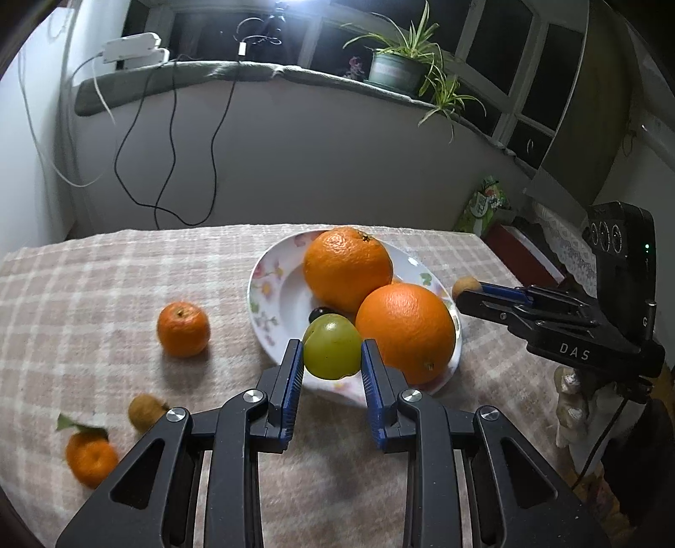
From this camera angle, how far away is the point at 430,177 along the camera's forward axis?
26.99 inches

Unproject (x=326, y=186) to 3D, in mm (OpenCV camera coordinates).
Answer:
(-14, -226, 600)

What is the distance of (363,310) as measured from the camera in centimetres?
16.7

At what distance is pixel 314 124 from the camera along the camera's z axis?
0.475 m

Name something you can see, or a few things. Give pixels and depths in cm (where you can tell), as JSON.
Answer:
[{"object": "small dark fruit", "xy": [319, 313]}, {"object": "checked tablecloth", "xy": [106, 287]}, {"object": "brown fruit", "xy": [146, 412], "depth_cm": 10.4}, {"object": "green packet", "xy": [485, 207], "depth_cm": 75.2}, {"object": "leafy mandarin", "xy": [91, 458]}, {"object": "green fruit", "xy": [332, 347], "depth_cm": 11.3}]

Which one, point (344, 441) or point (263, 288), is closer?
point (344, 441)

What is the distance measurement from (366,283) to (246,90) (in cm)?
44.1

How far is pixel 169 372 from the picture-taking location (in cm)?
14.7

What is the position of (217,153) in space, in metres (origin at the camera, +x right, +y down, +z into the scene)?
(-0.230, -0.255, 0.441)

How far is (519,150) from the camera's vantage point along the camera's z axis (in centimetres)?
154.9

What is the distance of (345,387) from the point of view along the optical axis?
0.150 meters

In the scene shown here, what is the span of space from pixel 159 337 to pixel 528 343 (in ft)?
0.767

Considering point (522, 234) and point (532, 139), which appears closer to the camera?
point (522, 234)

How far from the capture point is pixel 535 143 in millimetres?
1492

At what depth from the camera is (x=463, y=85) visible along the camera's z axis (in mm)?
1153

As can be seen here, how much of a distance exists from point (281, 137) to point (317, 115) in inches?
3.50

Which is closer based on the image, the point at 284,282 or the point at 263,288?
the point at 263,288

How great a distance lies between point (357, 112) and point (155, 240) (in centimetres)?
47.9
